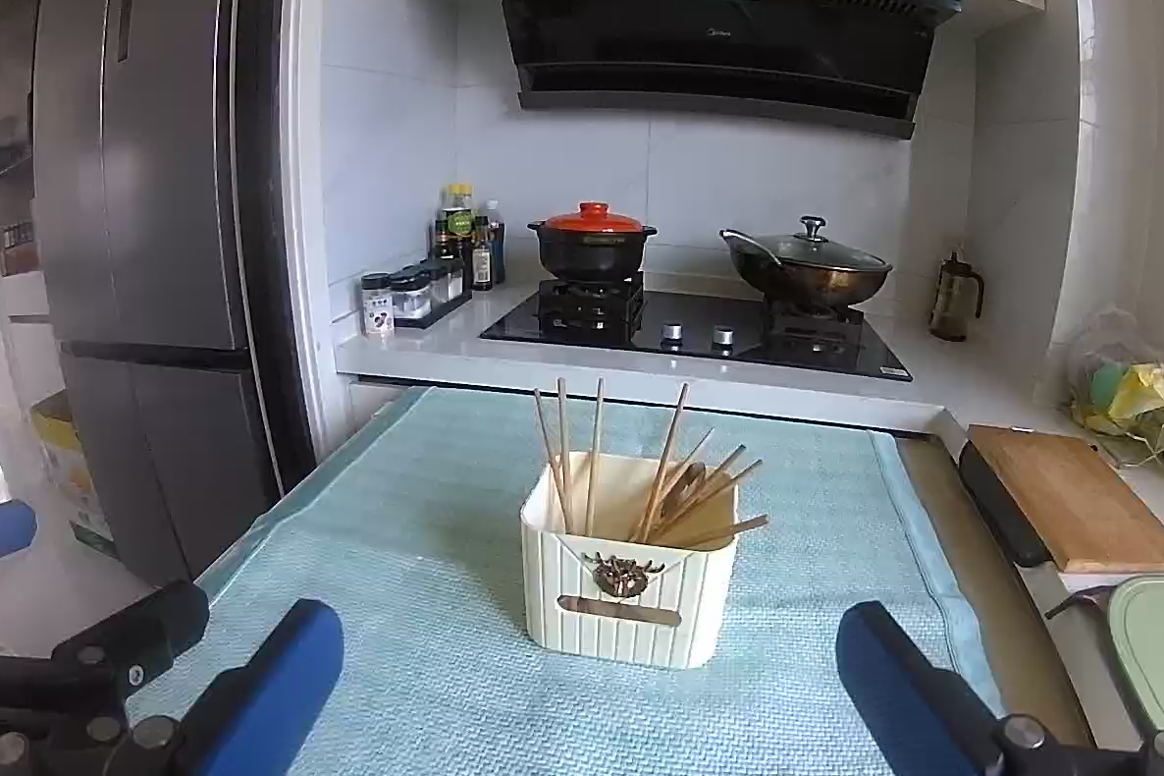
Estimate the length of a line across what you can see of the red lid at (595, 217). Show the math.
Actual span ≈ 15.7 cm
Edges: (551, 217), (630, 217)
Apparent span = 630 − 551 = 79 px
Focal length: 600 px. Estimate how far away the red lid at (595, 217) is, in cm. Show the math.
Depth = focal length × actual span ÷ apparent span = 600 × 15.7 ÷ 79 = 119.2 cm
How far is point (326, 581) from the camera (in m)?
0.549
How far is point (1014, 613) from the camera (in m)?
0.494
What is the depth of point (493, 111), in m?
1.328
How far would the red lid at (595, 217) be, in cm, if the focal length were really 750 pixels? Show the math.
Depth = focal length × actual span ÷ apparent span = 750 × 15.7 ÷ 79 = 149.1 cm
